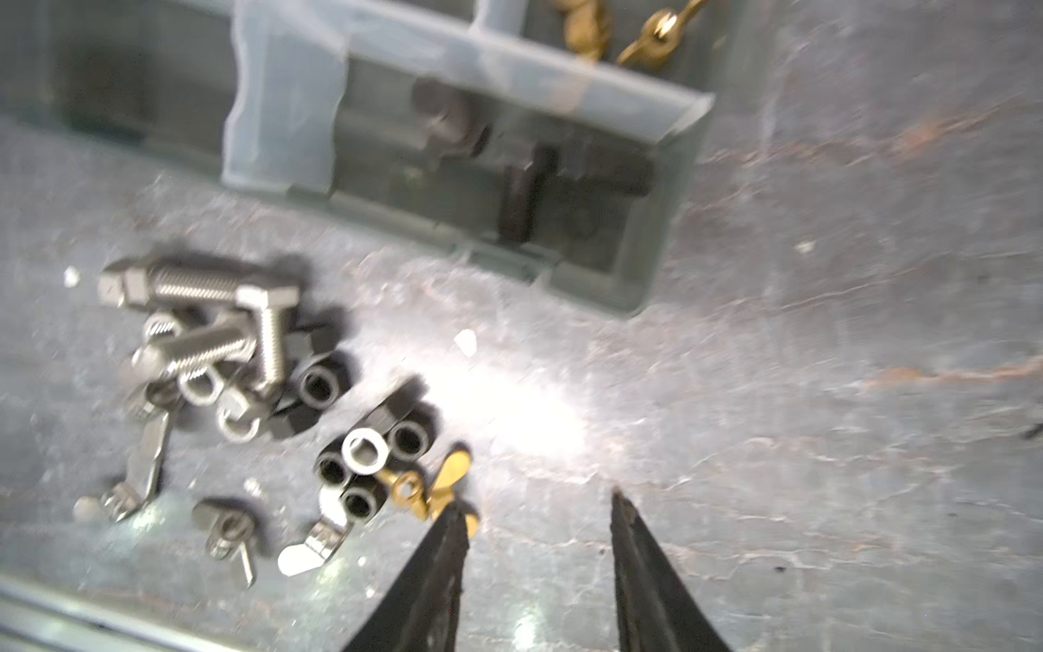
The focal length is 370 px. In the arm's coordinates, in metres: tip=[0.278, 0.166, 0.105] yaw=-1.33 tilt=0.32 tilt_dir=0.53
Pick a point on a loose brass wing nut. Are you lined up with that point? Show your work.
Loose brass wing nut: pixel (409, 487)
Spot straight below the gripper: (548, 385)
Error right in the image ≈ -0.077 m
Error up in the image ≈ -0.056 m
Image right, in the arm's axes = (cos(yaw), sin(yaw)) = (cos(-1.33), sin(-1.33)) = (0.238, -0.971)
Image up, in the arm's axes = (-sin(yaw), cos(yaw)) = (0.971, 0.238)
Move = error right × image right + error up × image up = -0.077 × (0.238, -0.971) + (-0.056) × (0.971, 0.238) = (-0.073, 0.061) m
Goal = tip + move = (0.278, 0.166) + (-0.073, 0.061) = (0.205, 0.227) m
Distance to move = √((-0.073)² + 0.061²) = 0.095 m
Lined up (within 0.02 m)? 0.095 ≥ 0.02, so no
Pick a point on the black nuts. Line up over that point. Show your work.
Black nuts: pixel (362, 503)
Spot straight below the gripper: (548, 385)
Error right in the image ≈ -0.105 m
Error up in the image ≈ -0.067 m
Image right, in the arm's axes = (cos(yaw), sin(yaw)) = (cos(-1.33), sin(-1.33)) = (0.238, -0.971)
Image up, in the arm's axes = (-sin(yaw), cos(yaw)) = (0.971, 0.238)
Move = error right × image right + error up × image up = -0.105 × (0.238, -0.971) + (-0.067) × (0.971, 0.238) = (-0.090, 0.086) m
Goal = tip + move = (0.278, 0.166) + (-0.090, 0.086) = (0.188, 0.252) m
Distance to move = √((-0.090)² + 0.086²) = 0.124 m
Lined up before the move (within 0.02 m)? 0.124 ≥ 0.02, so no
